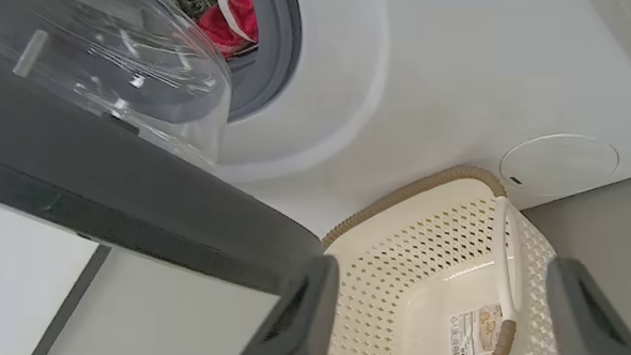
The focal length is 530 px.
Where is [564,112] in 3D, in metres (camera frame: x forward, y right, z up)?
(0.377, 0.185, 0.051)

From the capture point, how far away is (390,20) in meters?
0.362

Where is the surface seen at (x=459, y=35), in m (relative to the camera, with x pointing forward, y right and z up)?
(0.349, 0.095, 0.095)

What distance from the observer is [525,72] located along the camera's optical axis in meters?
0.356

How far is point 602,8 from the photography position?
307 millimetres

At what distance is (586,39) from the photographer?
319 millimetres

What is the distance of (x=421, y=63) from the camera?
37.9cm

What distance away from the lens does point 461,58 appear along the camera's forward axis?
0.364 m

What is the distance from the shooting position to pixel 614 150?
0.396 m

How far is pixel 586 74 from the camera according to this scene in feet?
1.121

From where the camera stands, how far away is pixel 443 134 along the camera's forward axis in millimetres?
435
